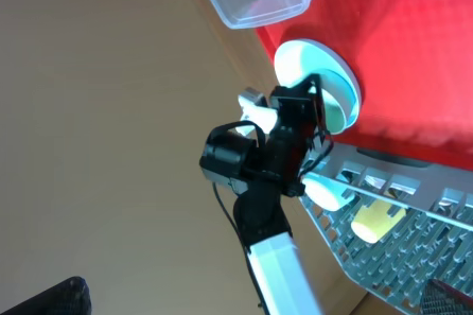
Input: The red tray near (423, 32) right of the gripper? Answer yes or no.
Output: Yes.
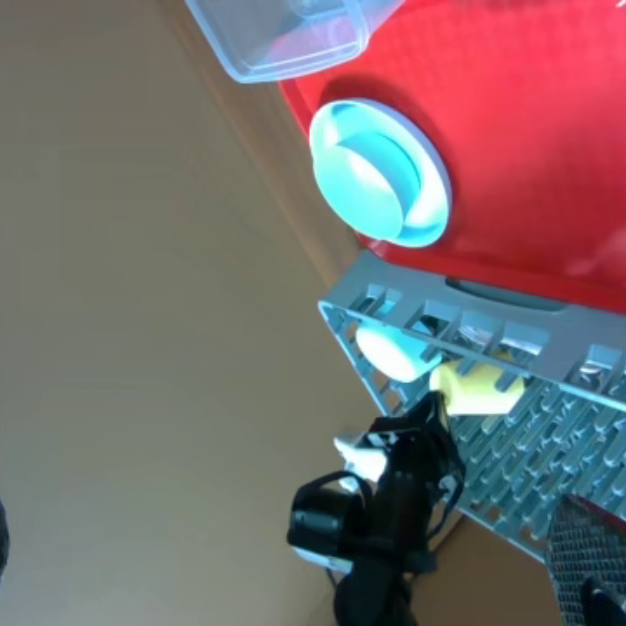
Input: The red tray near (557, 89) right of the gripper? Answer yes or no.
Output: Yes.
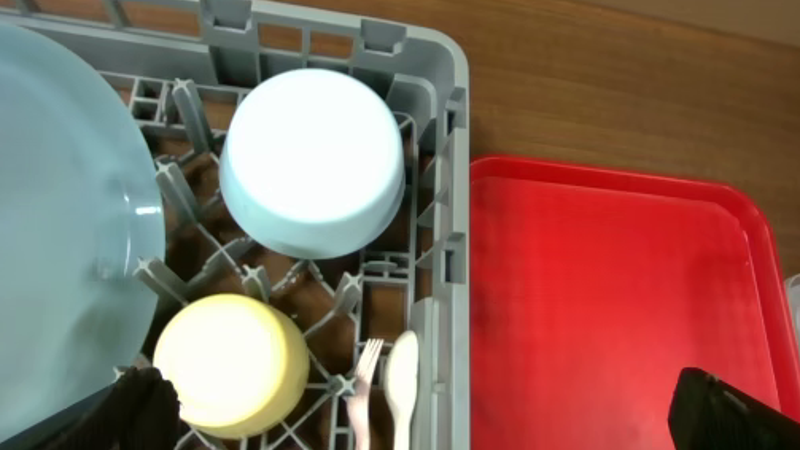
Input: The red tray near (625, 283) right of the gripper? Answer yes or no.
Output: Yes.
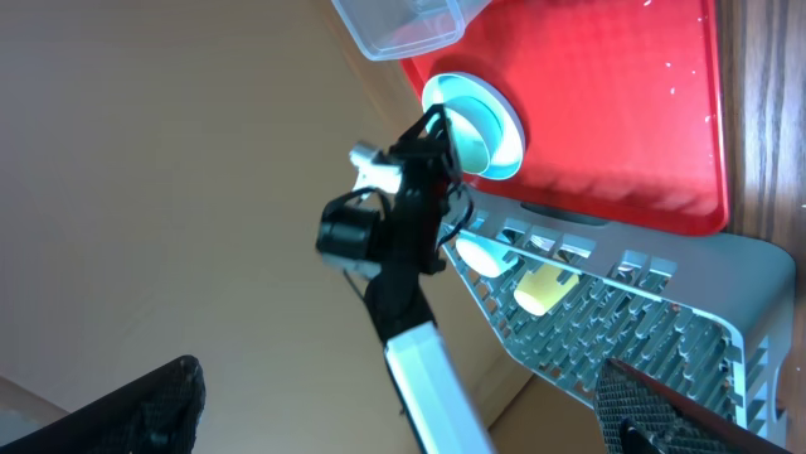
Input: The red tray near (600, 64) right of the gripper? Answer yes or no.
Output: Yes.
